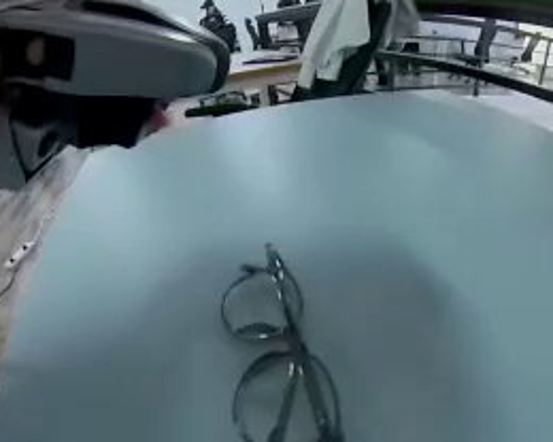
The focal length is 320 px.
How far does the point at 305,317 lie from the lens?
20.7cm

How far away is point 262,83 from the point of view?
137.6 cm

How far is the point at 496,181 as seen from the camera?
33.6cm

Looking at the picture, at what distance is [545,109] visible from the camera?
12.526 ft

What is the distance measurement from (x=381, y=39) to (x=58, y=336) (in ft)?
3.131

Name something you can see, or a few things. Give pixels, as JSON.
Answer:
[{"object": "glasses", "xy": [292, 351]}]

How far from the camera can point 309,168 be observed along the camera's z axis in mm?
415

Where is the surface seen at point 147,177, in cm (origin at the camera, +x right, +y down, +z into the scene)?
(-18.6, -6.7, 47.3)

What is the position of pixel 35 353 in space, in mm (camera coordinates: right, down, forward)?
(-199, 94, 219)

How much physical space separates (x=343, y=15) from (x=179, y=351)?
1015 millimetres

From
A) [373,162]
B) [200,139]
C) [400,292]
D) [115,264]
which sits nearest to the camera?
[400,292]

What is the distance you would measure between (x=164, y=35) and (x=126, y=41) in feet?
0.051

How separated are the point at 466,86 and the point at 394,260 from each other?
493.9cm

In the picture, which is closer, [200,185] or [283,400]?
[283,400]

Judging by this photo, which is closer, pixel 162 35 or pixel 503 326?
pixel 162 35

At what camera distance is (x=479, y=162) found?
15.18 inches

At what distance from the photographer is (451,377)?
14.6 centimetres

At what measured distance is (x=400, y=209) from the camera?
12.04 inches
